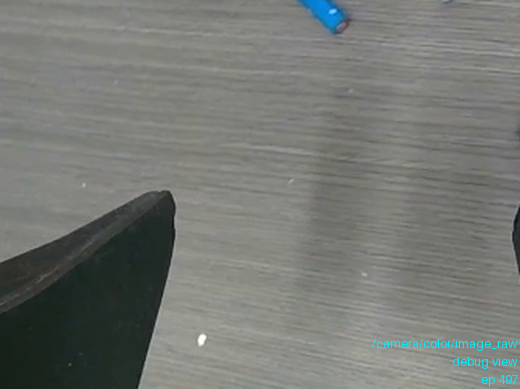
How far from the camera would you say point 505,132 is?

From where the picture was taken, point 505,132 is about 0.246m away.

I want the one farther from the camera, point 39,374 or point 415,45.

Of point 39,374 and point 415,45, the one sitting further away is point 415,45.

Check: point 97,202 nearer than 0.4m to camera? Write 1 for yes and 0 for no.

1

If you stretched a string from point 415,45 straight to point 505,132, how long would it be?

The distance of point 415,45 from point 505,132 is about 0.055m.

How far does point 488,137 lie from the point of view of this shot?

The depth of point 488,137 is 0.249m.

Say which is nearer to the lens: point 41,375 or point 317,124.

Point 41,375 and point 317,124 differ in depth, and the closer of them is point 41,375.

